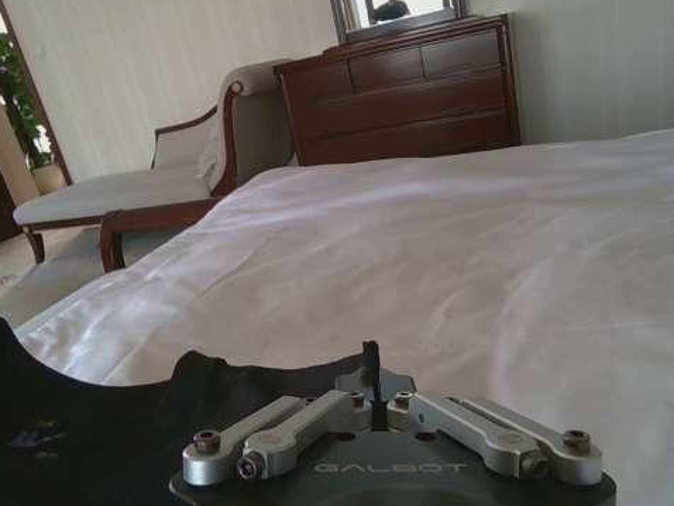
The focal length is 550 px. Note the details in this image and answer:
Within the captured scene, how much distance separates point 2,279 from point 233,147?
5.870 ft

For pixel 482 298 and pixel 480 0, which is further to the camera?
pixel 480 0

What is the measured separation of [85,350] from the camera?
663 millimetres

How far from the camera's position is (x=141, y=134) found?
3.80 meters

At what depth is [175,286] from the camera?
77.7cm

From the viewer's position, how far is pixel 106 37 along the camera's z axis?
3.59 m

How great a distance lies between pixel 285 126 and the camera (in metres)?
3.18

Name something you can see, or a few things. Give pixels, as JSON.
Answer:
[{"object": "shirt", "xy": [13, 437]}]

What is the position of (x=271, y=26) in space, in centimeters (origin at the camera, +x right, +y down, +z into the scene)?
(-37.8, -131.5, 320.2)

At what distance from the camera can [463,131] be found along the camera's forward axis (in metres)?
2.60

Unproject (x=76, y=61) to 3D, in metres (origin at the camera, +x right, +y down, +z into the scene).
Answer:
(-1.752, -1.294, 3.731)

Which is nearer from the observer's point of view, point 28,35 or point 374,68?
point 374,68

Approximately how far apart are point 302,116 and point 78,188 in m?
1.67

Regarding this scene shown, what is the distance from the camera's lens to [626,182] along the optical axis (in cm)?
78.6

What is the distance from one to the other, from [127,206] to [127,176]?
56.3 cm

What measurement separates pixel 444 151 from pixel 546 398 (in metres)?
2.37

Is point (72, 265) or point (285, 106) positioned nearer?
point (285, 106)

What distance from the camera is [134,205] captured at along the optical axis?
3123mm
